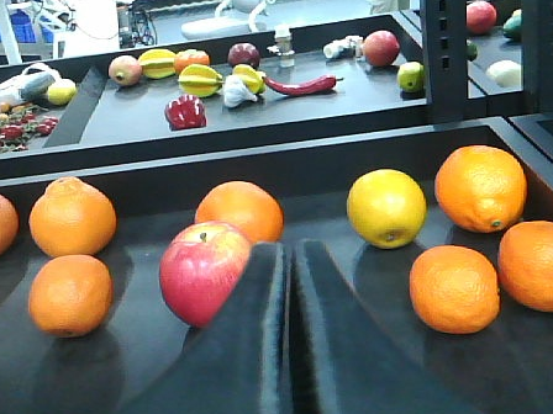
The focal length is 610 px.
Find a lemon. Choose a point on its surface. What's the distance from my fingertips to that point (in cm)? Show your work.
Where the fingertips would meet: at (286, 288), depth ≈ 12.0 cm
Lemon: at (386, 202), depth ≈ 63.7 cm
Forward = object depth - fingertip depth = 63.7 - 12.0 = 51.7 cm
Right of the fingertips ≈ 10.6 cm
Down from the fingertips ≈ 3.9 cm
Total distance = √(forward² + right² + down²) = √(51.7² + 10.6² + 3.9²) = 52.9 cm
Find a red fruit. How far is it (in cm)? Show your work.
Position in the image: (482, 15)
Edges: (482, 0), (482, 33)
Size in the image = 33 - 0 = 33 px
Real size ≈ 8.0 cm
Depth = focal length × real size / size in the image = 610 × 8.0 / 33 = 147.9 cm
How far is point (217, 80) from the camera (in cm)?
130.8
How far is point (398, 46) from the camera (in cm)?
133.5
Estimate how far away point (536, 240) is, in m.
0.52
